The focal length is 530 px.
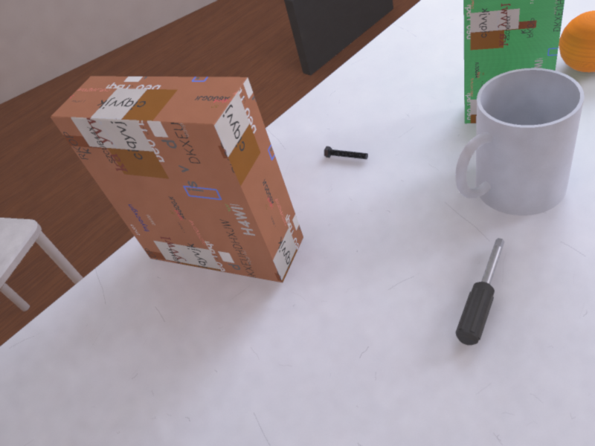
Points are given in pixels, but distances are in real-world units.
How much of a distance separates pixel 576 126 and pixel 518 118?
84 mm

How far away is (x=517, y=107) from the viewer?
52.6 cm

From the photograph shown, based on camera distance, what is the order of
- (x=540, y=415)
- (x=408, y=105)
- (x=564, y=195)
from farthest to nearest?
(x=408, y=105)
(x=564, y=195)
(x=540, y=415)

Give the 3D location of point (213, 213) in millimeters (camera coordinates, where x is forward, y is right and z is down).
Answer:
(482, -77, -9)

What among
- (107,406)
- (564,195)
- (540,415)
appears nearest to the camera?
(540,415)

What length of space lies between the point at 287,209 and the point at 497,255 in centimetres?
20.2

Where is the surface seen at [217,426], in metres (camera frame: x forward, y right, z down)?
(0.448, -0.068, 0.173)

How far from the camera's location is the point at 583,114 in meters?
0.594

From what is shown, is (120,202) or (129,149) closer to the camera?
(129,149)

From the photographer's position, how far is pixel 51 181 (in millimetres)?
2327

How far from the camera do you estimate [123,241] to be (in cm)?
195.2

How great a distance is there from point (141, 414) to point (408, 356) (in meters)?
0.243

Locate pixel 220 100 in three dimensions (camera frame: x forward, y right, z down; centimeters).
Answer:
(41.0, -6.0, -9.5)

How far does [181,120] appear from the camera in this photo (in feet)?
1.327

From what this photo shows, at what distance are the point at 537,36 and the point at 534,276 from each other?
0.244 metres

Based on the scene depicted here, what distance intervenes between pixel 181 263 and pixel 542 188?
1.236 feet

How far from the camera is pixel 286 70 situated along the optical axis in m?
2.490

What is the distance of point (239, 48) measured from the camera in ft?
9.009

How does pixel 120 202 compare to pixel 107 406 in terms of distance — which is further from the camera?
pixel 120 202

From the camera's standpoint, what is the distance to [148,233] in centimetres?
55.7

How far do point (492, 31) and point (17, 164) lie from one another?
97.71 inches

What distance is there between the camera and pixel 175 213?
507mm
